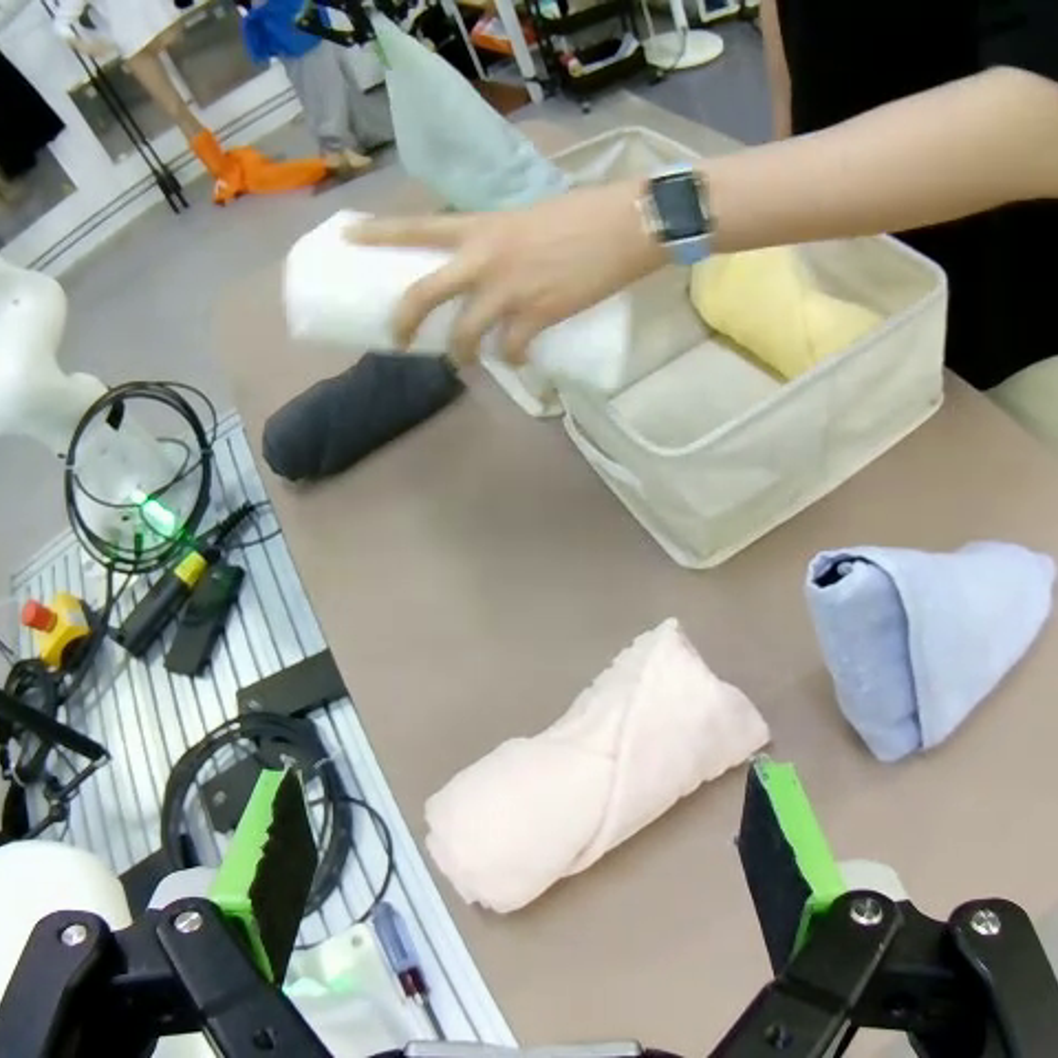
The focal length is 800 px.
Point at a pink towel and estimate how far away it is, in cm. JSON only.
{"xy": [657, 726], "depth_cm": 47.4}
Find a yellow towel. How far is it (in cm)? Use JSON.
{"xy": [757, 296], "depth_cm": 64.5}
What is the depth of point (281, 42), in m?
2.53
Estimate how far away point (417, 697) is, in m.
0.63
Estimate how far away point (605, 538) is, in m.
0.66
